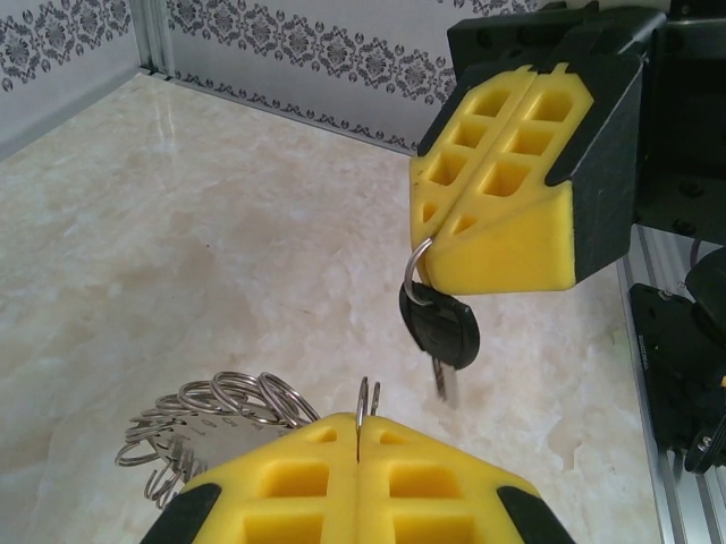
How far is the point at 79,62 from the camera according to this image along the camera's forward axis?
0.600 meters

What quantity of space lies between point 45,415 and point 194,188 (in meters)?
0.279

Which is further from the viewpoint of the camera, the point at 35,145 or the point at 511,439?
the point at 35,145

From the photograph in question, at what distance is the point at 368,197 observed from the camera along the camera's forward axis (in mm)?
550

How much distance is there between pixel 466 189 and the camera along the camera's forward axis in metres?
0.119

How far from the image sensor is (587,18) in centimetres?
12.7

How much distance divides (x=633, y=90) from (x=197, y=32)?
0.738 metres

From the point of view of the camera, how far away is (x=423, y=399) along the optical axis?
1.245ft

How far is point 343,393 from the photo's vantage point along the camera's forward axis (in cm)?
37.0

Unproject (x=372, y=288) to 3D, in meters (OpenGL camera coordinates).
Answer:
(0.017, -0.013, -0.453)

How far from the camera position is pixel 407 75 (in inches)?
25.29

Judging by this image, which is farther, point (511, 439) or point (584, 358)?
point (584, 358)

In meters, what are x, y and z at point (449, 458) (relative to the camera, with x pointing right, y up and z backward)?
(0.015, -0.030, -0.072)

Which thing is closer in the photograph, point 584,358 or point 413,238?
point 413,238

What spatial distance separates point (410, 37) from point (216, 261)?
412 mm

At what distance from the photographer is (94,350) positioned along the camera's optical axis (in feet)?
1.180

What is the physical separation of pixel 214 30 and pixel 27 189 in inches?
14.92

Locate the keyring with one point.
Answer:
(214, 414)

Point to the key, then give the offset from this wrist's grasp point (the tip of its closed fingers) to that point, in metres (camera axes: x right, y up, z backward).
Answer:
[439,326], offset (0.024, 0.019, -0.036)

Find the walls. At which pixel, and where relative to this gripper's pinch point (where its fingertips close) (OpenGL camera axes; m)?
[342,52], offset (-0.020, 0.360, -0.554)

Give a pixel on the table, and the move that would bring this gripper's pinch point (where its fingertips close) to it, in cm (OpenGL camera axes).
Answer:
[170,227], offset (-19.3, 8.5, -37.0)
